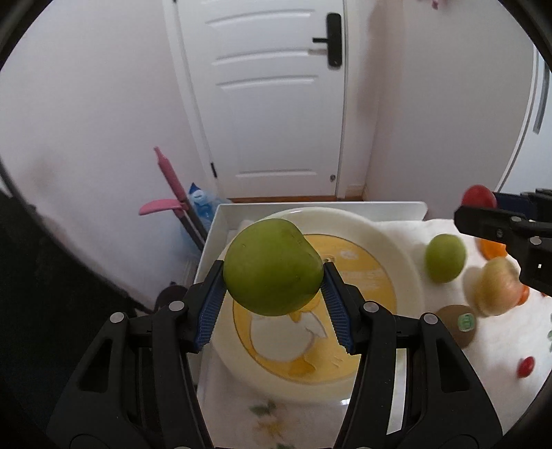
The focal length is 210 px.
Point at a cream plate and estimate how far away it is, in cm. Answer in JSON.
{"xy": [290, 357], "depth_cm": 15.1}
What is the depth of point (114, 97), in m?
0.457
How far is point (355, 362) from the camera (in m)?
0.141
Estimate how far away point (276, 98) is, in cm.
92.4
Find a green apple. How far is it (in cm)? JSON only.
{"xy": [273, 271], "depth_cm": 9.1}
